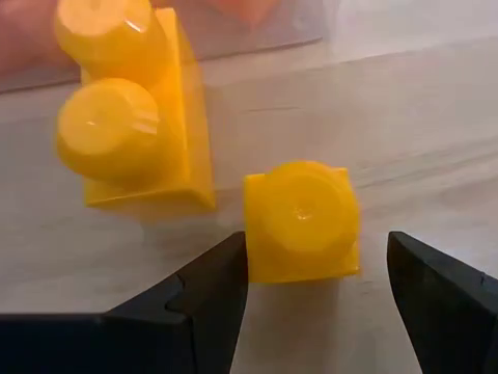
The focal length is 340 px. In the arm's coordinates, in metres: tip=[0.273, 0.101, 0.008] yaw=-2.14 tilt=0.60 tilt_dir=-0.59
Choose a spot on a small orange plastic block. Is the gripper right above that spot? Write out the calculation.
Small orange plastic block: at (300, 201)
Spot straight below the gripper: (322, 248)
Offset right in the picture ≈ -0.009 m
Offset up in the picture ≈ 0.010 m
Picture right, in the arm's axes = (cos(yaw), sin(yaw)) = (cos(-2.14), sin(-2.14)) = (-0.539, -0.842)
Picture up, in the arm's axes = (-sin(yaw), cos(yaw)) = (0.842, -0.539)
Move = offset right × picture right + offset up × picture up = -0.009 × (-0.539, -0.842) + 0.010 × (0.842, -0.539) = (0.013, 0.002) m
Goal = tip + move = (0.273, 0.101) + (0.013, 0.002) = (0.286, 0.103) m
Length of the move = √(0.013² + 0.002²) = 0.013 m
Lined up (within 0.02 m)? 0.013 < 0.02, so yes
